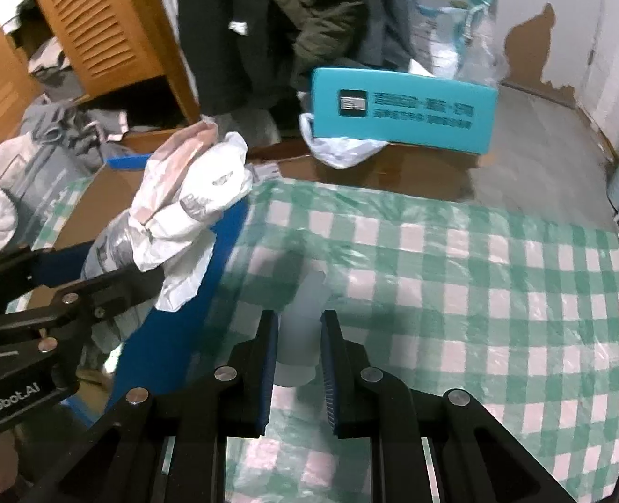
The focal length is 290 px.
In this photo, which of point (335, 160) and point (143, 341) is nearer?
point (143, 341)

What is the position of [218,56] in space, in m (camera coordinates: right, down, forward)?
(-0.183, -0.401, 0.474)

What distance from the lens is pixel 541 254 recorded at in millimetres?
294

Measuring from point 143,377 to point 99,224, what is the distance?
272 mm

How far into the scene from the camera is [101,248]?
0.109m

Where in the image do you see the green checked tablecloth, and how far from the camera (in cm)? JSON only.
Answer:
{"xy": [475, 291], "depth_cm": 30.0}

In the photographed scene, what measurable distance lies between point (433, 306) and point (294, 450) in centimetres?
21.3

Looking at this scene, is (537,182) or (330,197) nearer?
(330,197)

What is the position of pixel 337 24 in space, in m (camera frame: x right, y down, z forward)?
(0.050, -0.372, 0.364)

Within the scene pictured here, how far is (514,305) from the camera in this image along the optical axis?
0.281 meters

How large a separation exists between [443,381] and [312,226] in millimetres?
238

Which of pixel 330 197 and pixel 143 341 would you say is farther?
pixel 330 197

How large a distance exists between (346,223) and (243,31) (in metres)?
0.459

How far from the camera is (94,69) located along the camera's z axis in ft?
1.898

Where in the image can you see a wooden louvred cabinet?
[91, 29]

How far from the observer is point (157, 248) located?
0.103 meters

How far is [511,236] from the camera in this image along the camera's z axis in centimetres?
30.9

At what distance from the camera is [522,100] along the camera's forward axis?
104.1cm

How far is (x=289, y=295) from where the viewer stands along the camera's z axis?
1.050ft
